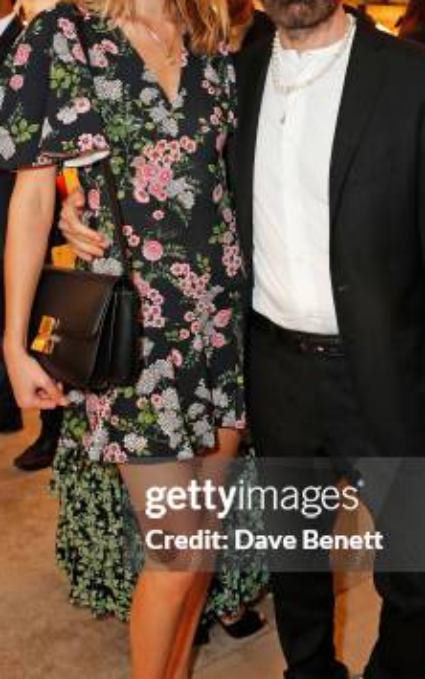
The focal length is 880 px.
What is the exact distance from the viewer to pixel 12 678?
88.8 inches

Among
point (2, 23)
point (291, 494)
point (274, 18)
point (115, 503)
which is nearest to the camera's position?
point (274, 18)

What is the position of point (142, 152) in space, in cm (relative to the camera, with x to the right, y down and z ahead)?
(-12, -33, 151)

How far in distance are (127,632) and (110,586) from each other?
16cm

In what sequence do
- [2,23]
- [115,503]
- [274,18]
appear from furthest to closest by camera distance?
1. [2,23]
2. [115,503]
3. [274,18]

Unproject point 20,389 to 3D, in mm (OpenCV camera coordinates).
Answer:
(-352, 91, 1617)

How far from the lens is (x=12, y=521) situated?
10.1ft

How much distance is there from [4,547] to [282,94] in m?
1.93

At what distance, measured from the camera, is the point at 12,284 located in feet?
5.14

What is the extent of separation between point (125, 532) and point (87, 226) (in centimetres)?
105

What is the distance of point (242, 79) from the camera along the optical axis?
1.65 meters

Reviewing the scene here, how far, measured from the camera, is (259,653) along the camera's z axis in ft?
7.62

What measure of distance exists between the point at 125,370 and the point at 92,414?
0.18 m

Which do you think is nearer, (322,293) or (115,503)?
(322,293)

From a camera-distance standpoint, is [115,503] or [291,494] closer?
[291,494]

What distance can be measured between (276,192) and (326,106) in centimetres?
17

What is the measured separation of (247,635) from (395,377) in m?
1.16

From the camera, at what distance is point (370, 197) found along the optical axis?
144cm

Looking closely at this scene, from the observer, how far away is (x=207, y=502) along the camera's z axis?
5.68 ft

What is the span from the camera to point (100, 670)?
7.46 ft

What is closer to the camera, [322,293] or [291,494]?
[322,293]

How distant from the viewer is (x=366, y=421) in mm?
1581

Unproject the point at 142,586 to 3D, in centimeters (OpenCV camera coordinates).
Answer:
(-13, 48, 170)
